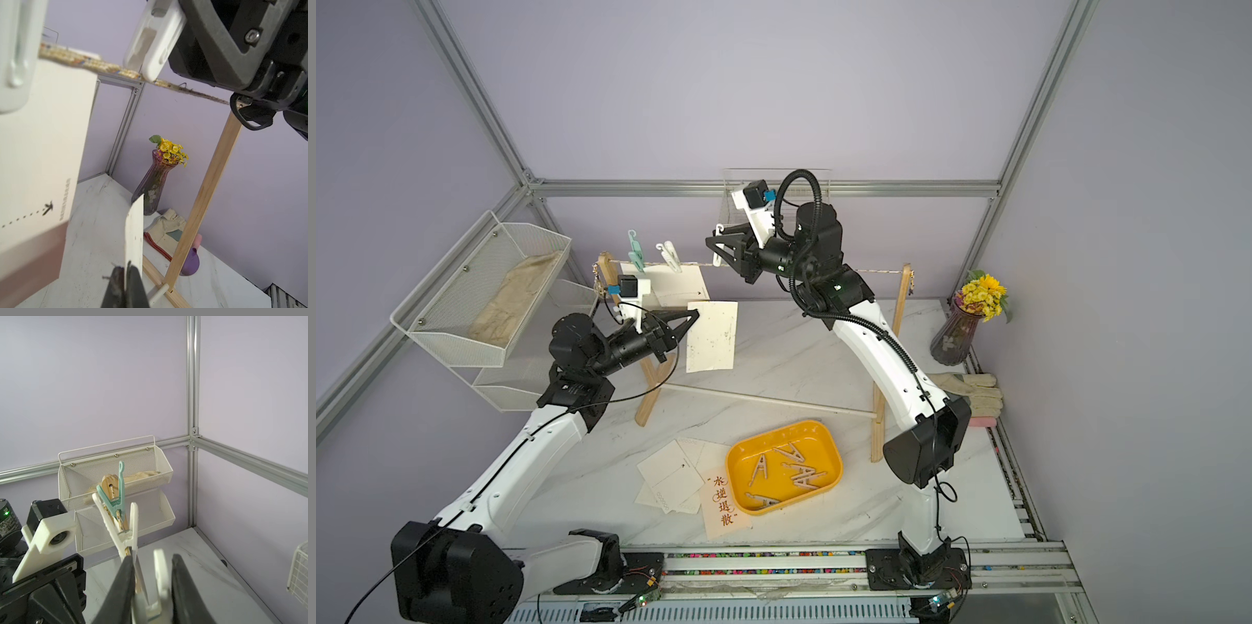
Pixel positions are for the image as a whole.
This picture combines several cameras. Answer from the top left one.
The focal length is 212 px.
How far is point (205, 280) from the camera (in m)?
0.625
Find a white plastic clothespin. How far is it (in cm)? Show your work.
Location: (152, 37)
Opposite edges: (140, 19), (179, 35)
Apparent size = sqrt((179 - 140)**2 + (35 - 19)**2) = 42 px
Real size ~ 2.2 cm
Distance = focal length * real size / apparent size = 212 * 2.2 / 42 = 11.1 cm
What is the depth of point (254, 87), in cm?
13.6
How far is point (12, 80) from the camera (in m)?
0.061
